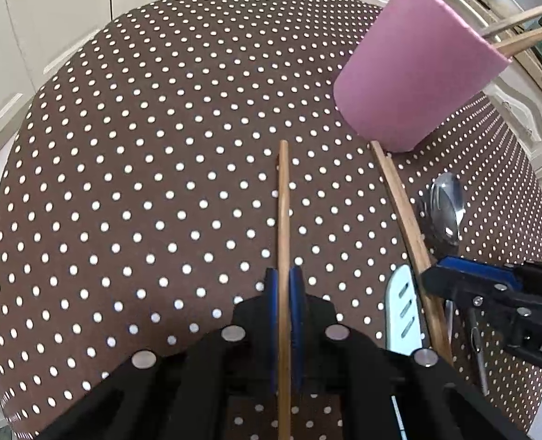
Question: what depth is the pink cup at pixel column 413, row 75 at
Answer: 141mm

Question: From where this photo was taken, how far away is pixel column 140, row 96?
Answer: 152mm

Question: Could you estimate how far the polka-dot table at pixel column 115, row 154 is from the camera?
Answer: 136mm

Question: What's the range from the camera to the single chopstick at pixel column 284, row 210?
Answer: 149mm

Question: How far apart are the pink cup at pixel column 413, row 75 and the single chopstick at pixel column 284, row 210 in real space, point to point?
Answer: 113mm

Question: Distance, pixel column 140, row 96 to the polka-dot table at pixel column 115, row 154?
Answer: 44mm

